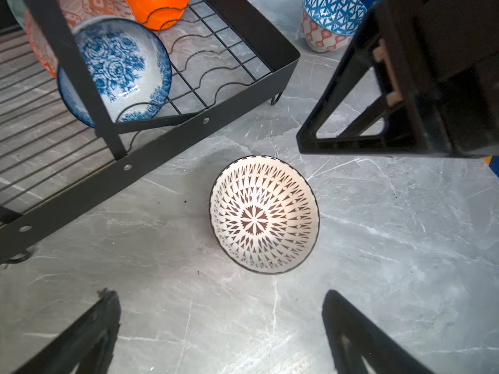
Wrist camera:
**How much reach is still needed along the approach axis to get level with the dish rack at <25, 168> in cm?**
I'd say 17.4 cm.

**The plain orange bowl at <152, 12> or the blue-white floral bowl at <123, 51> — which is the hand nearer to?**
Nearer: the blue-white floral bowl

**Relative to my fingertips, how far to the side is the dish rack in cm?**
For the dish rack: 23.3 cm to the left.

